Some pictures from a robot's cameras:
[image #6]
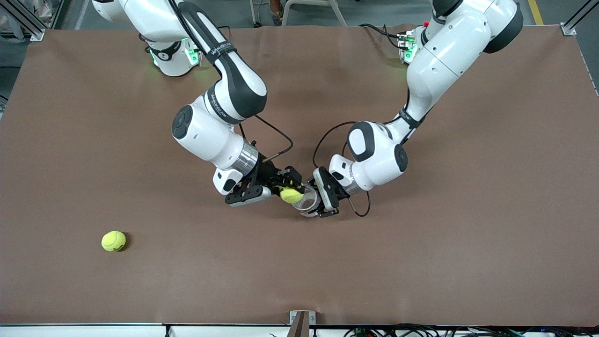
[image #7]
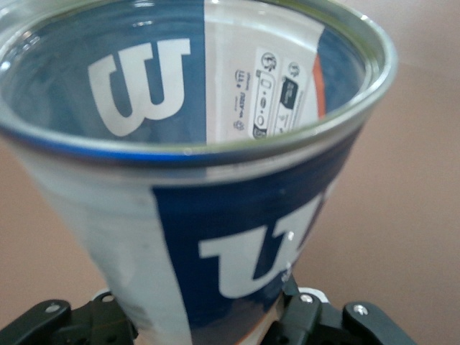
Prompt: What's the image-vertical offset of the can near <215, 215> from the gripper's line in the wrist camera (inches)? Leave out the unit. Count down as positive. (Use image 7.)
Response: -2.3

